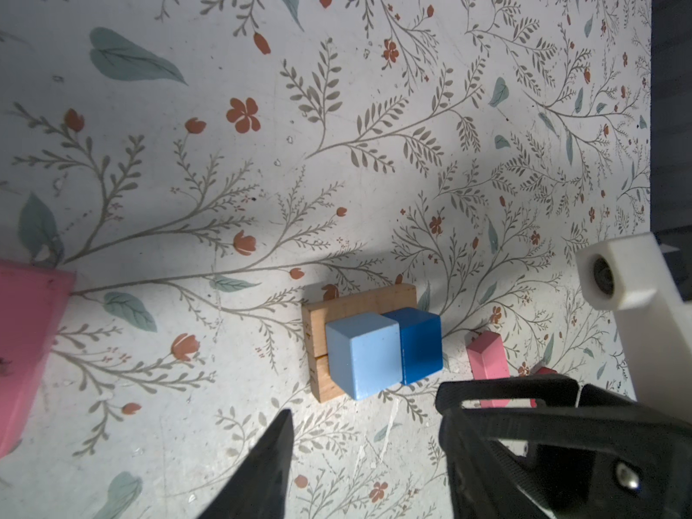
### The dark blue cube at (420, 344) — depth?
~157 millimeters

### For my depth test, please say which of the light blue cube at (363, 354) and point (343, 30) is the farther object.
point (343, 30)

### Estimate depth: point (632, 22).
~368 millimeters

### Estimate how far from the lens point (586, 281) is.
~149 millimeters

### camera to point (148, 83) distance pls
~135 millimeters

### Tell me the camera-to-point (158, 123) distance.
~137 millimeters

